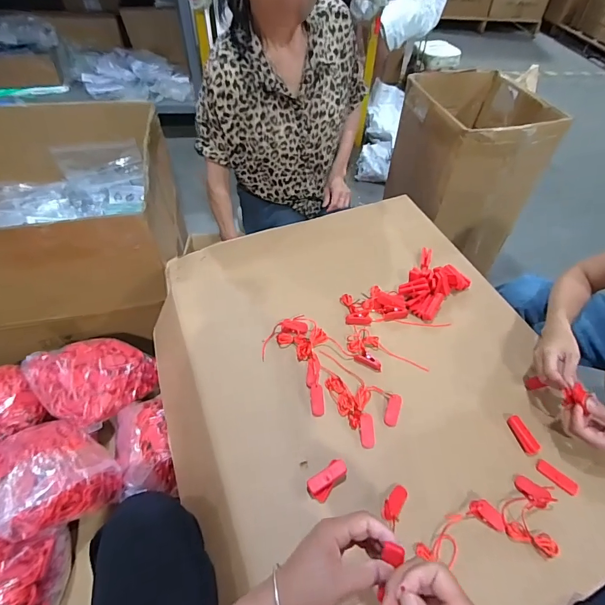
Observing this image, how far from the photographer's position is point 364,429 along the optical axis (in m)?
0.614

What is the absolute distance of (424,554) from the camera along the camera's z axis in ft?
1.668

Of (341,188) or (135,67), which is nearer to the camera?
(341,188)

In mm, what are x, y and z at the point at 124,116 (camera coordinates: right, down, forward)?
(-594, -624, 1309)

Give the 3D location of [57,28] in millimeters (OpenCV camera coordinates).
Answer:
(-1173, -1318, 1884)

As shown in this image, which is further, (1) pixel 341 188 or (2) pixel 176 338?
(1) pixel 341 188

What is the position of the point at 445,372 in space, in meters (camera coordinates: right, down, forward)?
(0.262, 0.128, 0.693)

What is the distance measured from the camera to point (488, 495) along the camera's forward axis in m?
0.572

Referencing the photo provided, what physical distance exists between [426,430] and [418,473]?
7.1cm

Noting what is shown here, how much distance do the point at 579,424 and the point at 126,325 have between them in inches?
37.56

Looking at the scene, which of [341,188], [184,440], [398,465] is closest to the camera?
[398,465]

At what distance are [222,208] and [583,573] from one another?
0.974 m

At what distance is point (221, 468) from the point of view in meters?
0.590

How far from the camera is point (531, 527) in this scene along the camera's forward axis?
55.0cm

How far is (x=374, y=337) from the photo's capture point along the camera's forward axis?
71.4 cm

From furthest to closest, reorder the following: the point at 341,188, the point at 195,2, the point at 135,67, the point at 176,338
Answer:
the point at 135,67 > the point at 195,2 > the point at 341,188 > the point at 176,338

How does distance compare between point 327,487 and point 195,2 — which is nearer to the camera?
point 327,487

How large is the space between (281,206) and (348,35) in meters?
0.419

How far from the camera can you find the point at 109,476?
0.683m

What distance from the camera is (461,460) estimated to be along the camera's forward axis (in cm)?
60.8

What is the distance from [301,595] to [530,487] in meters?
0.404

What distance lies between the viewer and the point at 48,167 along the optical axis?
1.270 meters

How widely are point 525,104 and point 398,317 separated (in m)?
0.855
